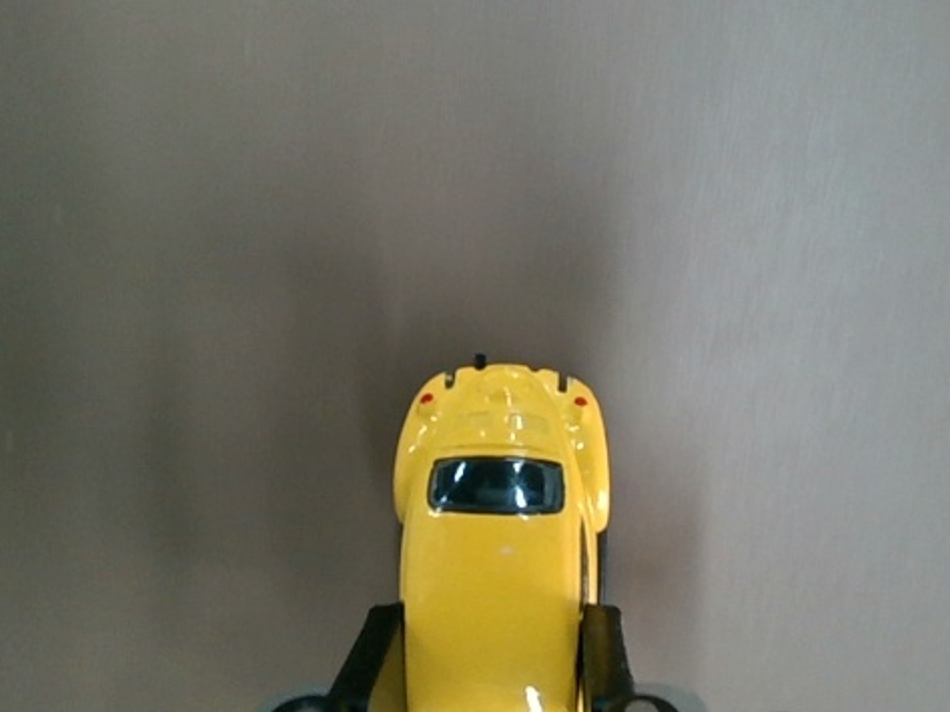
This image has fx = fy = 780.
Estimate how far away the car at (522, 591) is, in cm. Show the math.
Real size: about 3.9 cm
Opposite edges: (401, 591), (598, 591)
Apparent size = 598 - 401 = 197 px
Depth = focal length * real size / apparent size = 780 * 3.9 / 197 = 15.4 cm
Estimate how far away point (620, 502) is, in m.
0.18
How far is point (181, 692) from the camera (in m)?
0.19
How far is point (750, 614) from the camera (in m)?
0.18
